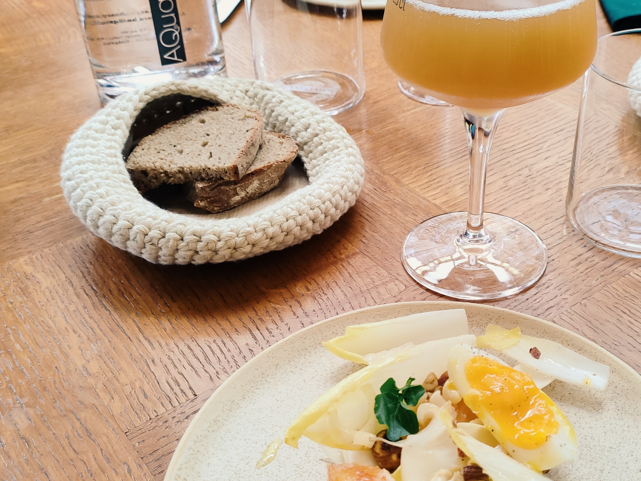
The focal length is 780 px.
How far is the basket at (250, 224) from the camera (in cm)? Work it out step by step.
Edges: (62, 190), (361, 153)
Actual span ≈ 17.4 cm
Span in pixels = sqrt((361 - 62)^2 + (190 - 153)^2) = 301 px
Depth = focal length * actual span / span in pixels = 780 * 17.4 / 301 = 45.1 cm
